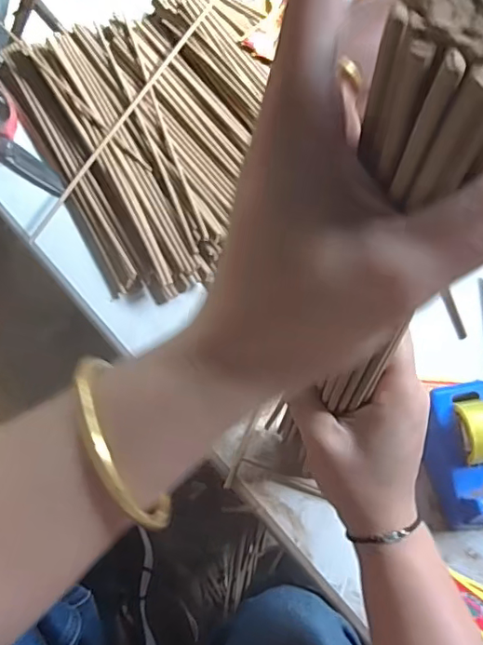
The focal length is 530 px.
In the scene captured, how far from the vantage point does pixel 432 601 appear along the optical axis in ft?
0.901

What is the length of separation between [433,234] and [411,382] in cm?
15.8

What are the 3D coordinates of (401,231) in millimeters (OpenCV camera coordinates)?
(40, -23, 136)

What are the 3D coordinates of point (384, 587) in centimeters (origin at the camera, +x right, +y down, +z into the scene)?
(7.5, 14.1, 28.1)

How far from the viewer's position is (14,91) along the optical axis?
594mm

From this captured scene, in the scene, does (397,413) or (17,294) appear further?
(17,294)

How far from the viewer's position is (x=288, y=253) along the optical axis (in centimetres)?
14.3

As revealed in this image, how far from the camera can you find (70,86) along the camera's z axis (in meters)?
0.579

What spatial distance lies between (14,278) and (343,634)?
805 mm

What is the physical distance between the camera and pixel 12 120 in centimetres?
57.6

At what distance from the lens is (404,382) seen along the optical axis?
274 millimetres

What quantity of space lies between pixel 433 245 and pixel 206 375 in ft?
0.245

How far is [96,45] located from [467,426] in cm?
55.5

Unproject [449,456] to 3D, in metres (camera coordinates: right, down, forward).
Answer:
(0.151, 0.099, 0.392)

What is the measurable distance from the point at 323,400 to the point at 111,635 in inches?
21.52

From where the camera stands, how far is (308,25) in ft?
0.446

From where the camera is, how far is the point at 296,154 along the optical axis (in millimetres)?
140

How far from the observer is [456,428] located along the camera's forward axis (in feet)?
1.282

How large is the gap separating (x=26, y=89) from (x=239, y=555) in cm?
68.1
